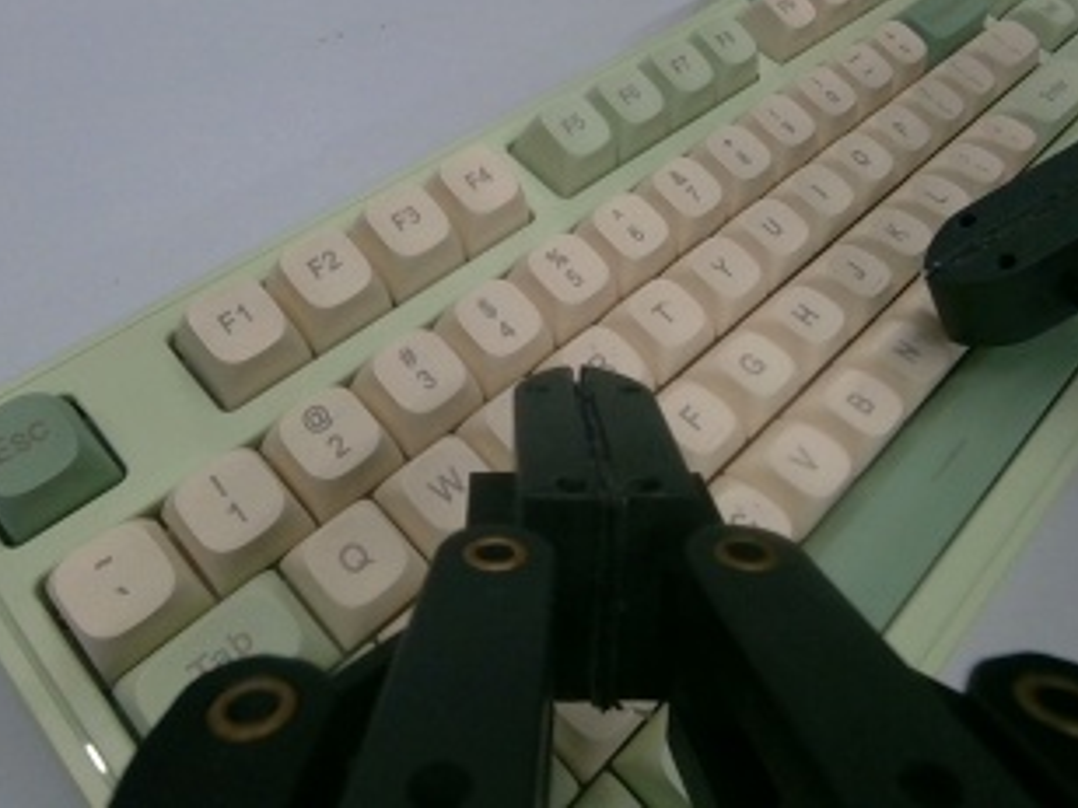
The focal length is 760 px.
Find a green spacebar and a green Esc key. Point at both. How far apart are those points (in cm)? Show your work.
Green spacebar: at (887, 533), depth ≈ 13.2 cm
Green Esc key: at (36, 459), depth ≈ 11.5 cm
Offset in the image plane ≈ 13.9 cm
Depth offset = 13.2 − 11.5 = 1.7 cm
Distance = √(offset in the image plane² + depth offset²) = √(13.9² + 1.7²) = 14.0 cm
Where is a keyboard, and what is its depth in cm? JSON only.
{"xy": [183, 505], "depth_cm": 11.5}
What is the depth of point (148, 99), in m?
0.218
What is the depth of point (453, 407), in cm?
13.4
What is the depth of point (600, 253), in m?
0.157
